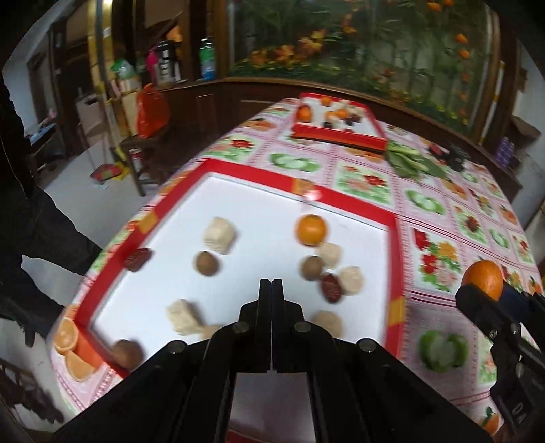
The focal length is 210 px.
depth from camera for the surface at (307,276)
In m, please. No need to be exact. Around 0.18 meters.
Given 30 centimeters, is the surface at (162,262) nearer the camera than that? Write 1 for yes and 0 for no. 1
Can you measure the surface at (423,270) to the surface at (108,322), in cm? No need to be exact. Around 35 centimeters.
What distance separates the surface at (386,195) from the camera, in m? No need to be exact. Around 0.29 meters.
